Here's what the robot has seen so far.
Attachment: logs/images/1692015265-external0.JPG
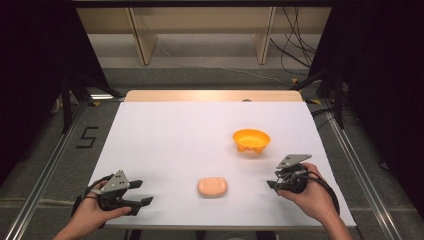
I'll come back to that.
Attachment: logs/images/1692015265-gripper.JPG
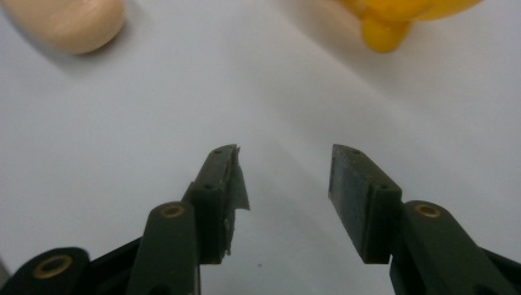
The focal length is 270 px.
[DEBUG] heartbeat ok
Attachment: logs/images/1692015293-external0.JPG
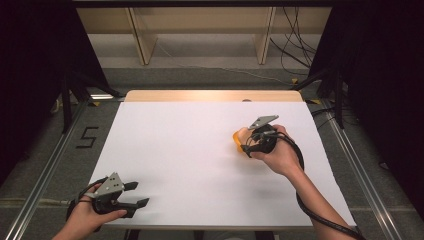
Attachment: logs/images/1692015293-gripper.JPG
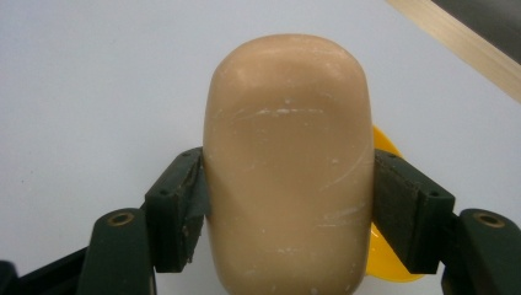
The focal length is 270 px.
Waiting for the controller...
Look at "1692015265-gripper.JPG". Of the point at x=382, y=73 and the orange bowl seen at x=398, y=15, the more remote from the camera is the point at x=382, y=73.
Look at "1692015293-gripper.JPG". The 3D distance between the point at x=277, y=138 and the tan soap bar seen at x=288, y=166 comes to 0.009 m.
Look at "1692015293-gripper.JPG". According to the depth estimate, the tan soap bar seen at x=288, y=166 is 0.080 m from the camera.
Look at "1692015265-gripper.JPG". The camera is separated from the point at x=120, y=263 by 0.062 m.
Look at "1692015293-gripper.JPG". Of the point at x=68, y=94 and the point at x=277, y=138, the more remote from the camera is the point at x=68, y=94.
